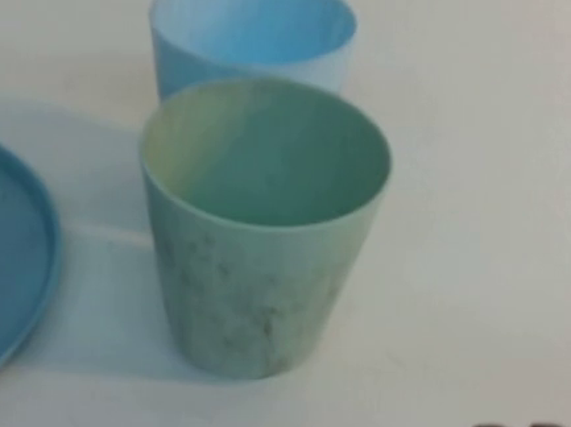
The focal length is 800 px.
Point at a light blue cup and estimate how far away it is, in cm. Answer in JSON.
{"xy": [222, 25], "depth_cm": 32.3}
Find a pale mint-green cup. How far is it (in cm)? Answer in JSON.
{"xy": [265, 168], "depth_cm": 29.5}
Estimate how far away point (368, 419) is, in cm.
28.3
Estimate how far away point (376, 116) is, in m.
0.413
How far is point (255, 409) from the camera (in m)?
0.283
